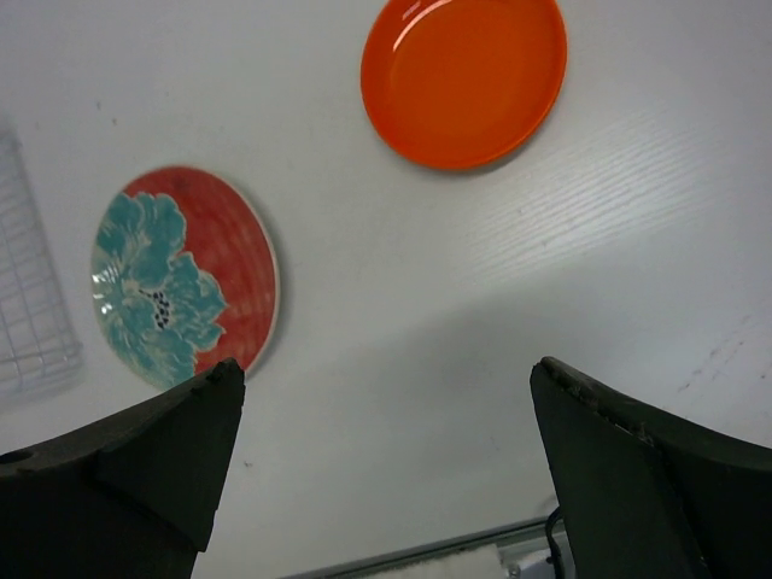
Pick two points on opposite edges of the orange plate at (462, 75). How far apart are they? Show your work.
Actual span ≈ 14.7 cm
Edges: (361, 85), (560, 85)
Span in pixels = 560 − 361 = 199 px
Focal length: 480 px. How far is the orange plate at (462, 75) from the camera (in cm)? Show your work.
Distance = focal length × actual span ÷ span in pixels = 480 × 14.7 ÷ 199 = 35.5 cm
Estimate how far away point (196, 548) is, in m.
0.11
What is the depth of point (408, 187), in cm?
38.7
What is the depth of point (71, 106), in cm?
49.1
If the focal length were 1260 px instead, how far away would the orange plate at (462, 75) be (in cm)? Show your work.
Distance = focal length × actual span ÷ span in pixels = 1260 × 14.7 ÷ 199 = 93.1 cm
